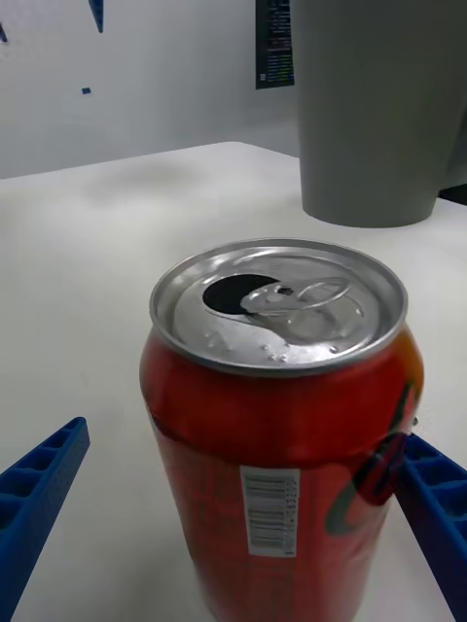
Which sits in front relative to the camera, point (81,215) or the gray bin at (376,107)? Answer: The gray bin at (376,107)
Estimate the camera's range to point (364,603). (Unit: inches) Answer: 5.5 in
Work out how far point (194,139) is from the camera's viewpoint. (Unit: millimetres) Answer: 1520 mm
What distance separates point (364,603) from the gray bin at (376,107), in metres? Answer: 0.397 m
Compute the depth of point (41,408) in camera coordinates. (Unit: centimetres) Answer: 22.9 cm
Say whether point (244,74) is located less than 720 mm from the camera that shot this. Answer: No
